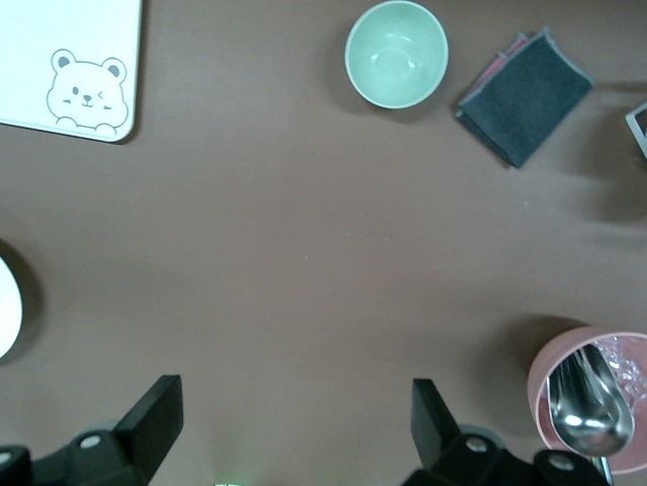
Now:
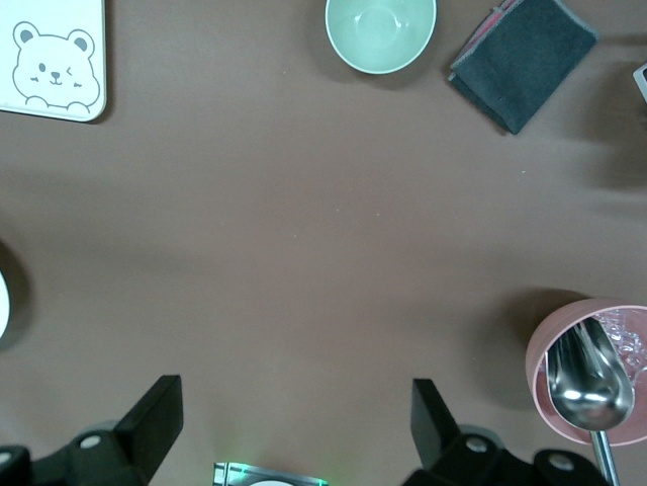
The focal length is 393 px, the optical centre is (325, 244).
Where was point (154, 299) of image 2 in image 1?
[164, 315]
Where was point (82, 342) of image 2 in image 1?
[89, 356]
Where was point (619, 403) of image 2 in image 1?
[619, 430]
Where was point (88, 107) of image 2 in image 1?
[115, 129]
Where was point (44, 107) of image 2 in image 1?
[74, 127]
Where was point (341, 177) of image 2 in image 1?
[353, 203]
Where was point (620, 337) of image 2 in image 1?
[618, 365]
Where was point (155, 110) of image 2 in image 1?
[179, 134]
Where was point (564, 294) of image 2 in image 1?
[564, 321]
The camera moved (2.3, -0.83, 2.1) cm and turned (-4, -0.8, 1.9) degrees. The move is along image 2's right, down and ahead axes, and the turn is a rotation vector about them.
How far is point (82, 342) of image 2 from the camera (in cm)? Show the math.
In image 1: (89, 356)
Lens distortion: small
With the camera's turn undone = (89, 356) rotated by (4, 0.8, -1.9) degrees = (104, 334)
Disparity in x = 104 − 82 = 22 px
Pixels from centre = 104 − 325 = -221 px
Depth = (focal length × move right − pixels from centre × move ahead) / disparity = (393 × 2.3 − (-221) × 2.1) / 22 = (903.9 − (-464.1)) / 22 = 1368 / 22 = 62.2 cm
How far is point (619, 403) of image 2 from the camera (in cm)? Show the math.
In image 1: (619, 430)
Lens distortion: small
With the camera's turn undone = (619, 430) rotated by (4, 0.8, -1.9) degrees = (624, 390)
Disparity in y = 390 − 403 = -13 px
Pixels from centre = 390 − 244 = 146 px
Depth = (focal length × move down − pixels from centre × move ahead) / disparity = (393 × (-0.83) − 146 × 2.1) / (-13) = (-326.19 − 306.6) / (-13) = -632.79 / (-13) = 48.7 cm
